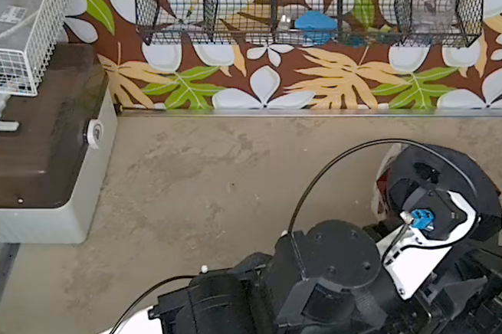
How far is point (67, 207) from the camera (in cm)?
92.1
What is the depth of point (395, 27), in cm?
97.8
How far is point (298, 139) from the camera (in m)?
1.195
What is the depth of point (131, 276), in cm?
99.8
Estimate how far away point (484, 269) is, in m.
0.580
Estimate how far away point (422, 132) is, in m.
1.205
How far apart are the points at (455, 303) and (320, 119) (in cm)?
79.7
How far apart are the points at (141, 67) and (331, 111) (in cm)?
42.6
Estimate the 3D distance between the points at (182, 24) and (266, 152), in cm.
30.4
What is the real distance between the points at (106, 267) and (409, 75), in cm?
72.4
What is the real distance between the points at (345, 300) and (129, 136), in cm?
91.4
